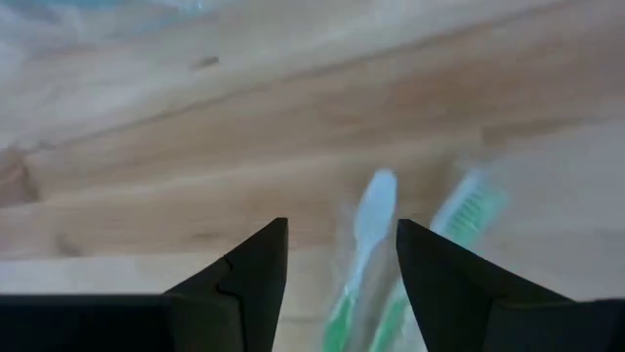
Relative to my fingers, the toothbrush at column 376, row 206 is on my right.
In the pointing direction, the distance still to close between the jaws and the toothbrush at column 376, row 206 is 1.2 in.
